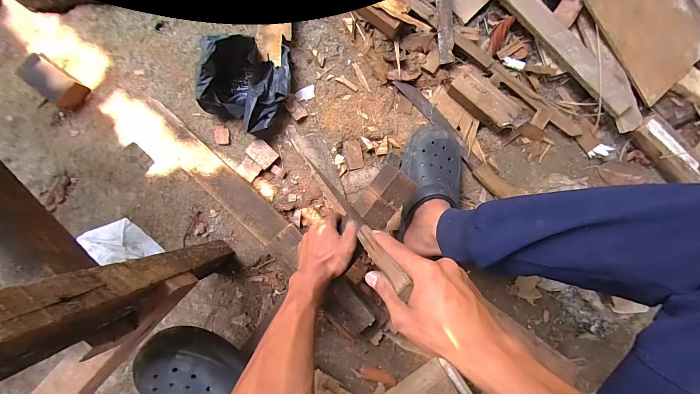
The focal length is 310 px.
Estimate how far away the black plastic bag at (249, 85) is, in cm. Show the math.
Edges: (247, 35), (247, 133)
True size ≈ 18.8 cm
Size in the image = 133 - 35 = 98 px
Depth = focal length × true size / size in the image = 310 × 18.8 / 98 = 59.5 cm
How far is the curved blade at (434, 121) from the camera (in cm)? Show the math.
Edges: (396, 81), (467, 155)
True size ≈ 21.8 cm
Size in the image = √((467 - 396)² + (155 - 81)²) = 103 px
Depth = focal length × true size / size in the image = 310 × 21.8 / 103 = 65.6 cm
